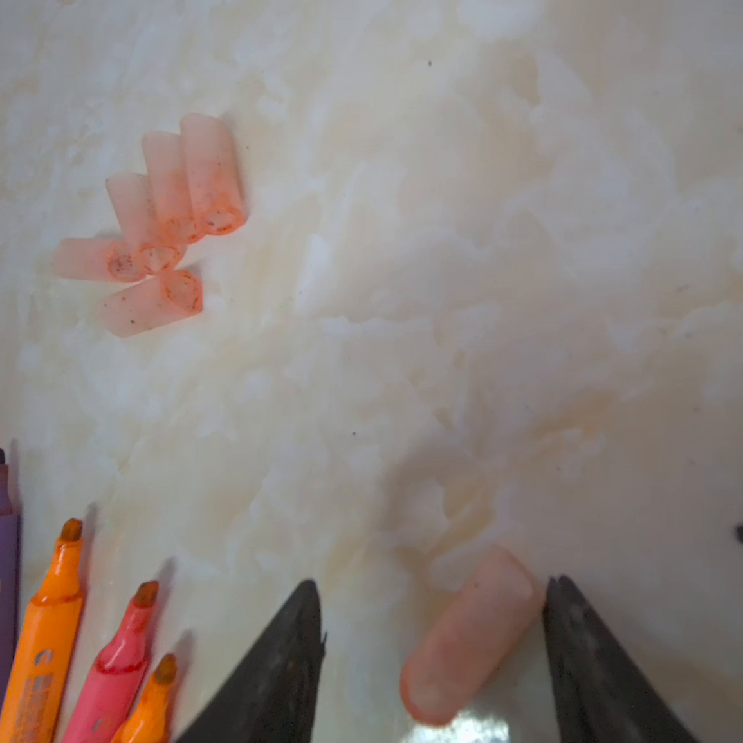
> Lateral shift needed to align the end effector with the loose pen caps located at column 150, row 226, in cm? Format: JSON Use signs: + is left.
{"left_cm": 9.7}
> Moving forward 20 cm along where it's aimed, does the hand stay short of the loose pen caps located at column 150, row 226? Format: JSON
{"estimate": false}
